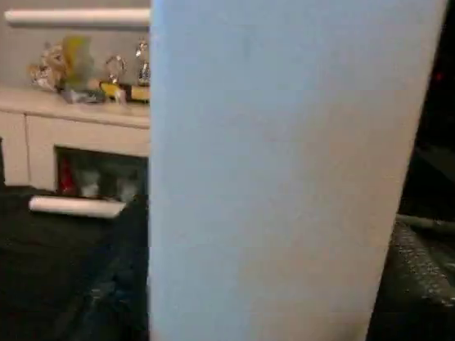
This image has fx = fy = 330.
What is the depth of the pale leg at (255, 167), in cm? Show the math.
Real size ≈ 4.5 cm
Endpoints: (150, 167), (407, 169)
Size in pixels = √((407 - 150)² + (169 - 167)²) = 257 px
Depth = focal length × real size / size in pixels = 330 × 4.5 / 257 = 5.8 cm
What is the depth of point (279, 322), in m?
0.065
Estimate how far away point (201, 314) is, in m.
0.064
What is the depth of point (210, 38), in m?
0.051
